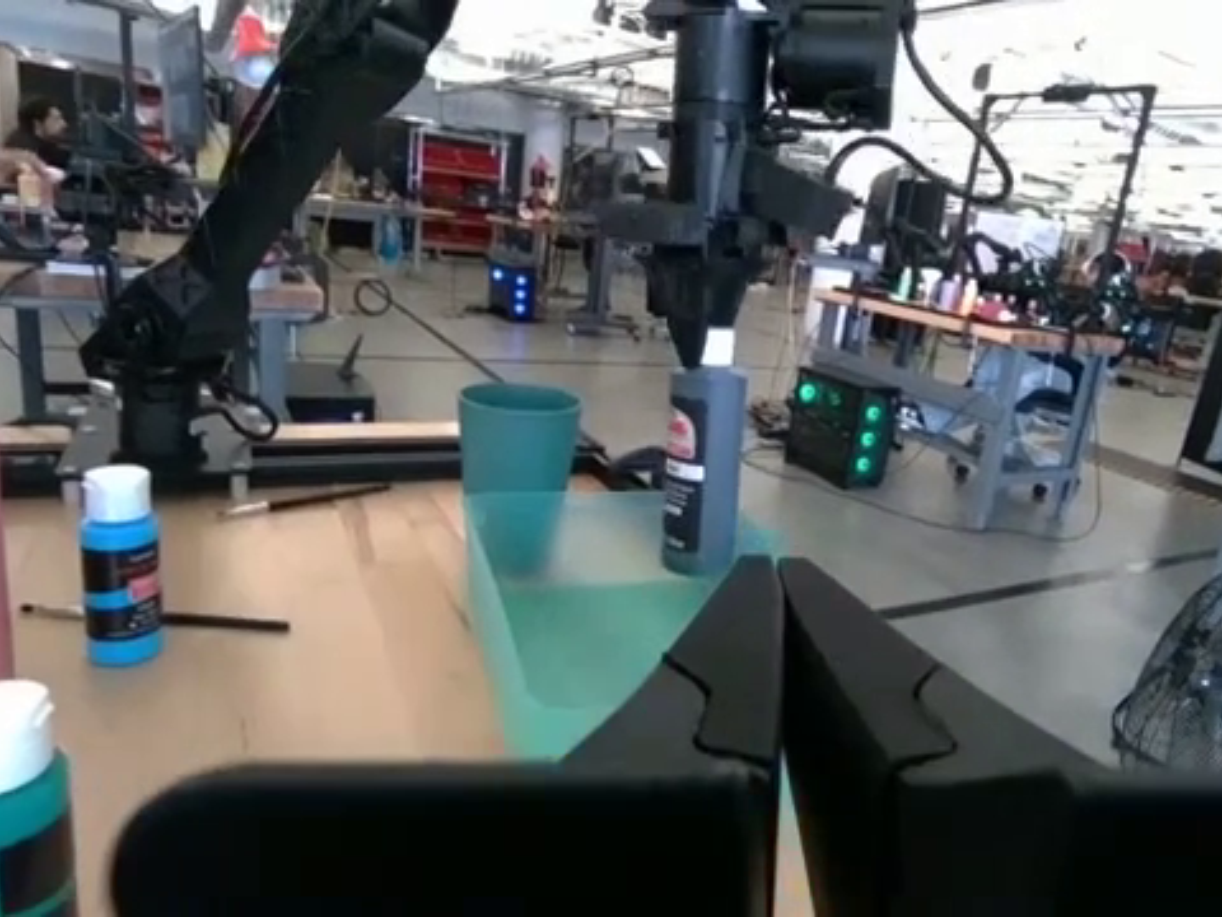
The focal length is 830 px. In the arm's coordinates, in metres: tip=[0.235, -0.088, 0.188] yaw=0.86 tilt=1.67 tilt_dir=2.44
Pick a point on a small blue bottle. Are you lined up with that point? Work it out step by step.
Small blue bottle: at (115, 526)
Spot straight below the gripper: below the image
Error right in the image ≈ -0.289 m
Error up in the image ≈ 0.280 m
Image right, in the arm's axes = (cos(yaw), sin(yaw)) = (cos(0.86), sin(0.86)) = (0.652, 0.758)
Image up, in the arm's axes = (-sin(yaw), cos(yaw)) = (-0.758, 0.652)
Move = error right · image right + error up · image up = -0.289 · (0.652, 0.758) + 0.280 · (-0.758, 0.652) = (-0.401, -0.037) m
Target = tip + move = (0.235, -0.088) + (-0.401, -0.037) = (-0.166, -0.125) m
Distance to move = √((-0.401)² + (-0.037)²) = 0.403 m
Lined up (within 0.02 m)? 0.403 ≥ 0.02, so no
